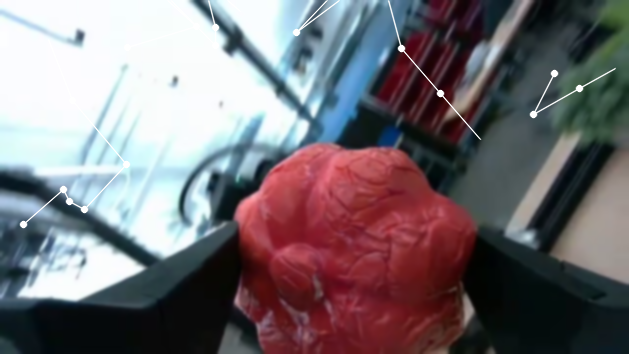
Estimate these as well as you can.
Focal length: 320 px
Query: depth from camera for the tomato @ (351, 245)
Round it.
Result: 8 cm.
